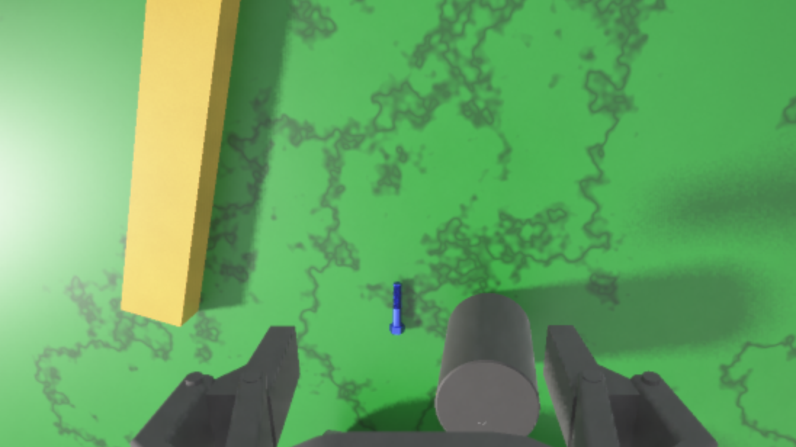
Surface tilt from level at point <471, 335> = 90°
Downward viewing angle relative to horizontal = 72°
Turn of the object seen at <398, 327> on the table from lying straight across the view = 89°
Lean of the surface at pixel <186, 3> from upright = 90°
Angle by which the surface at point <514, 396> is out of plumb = 90°
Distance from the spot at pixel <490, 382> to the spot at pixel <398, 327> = 3 inches
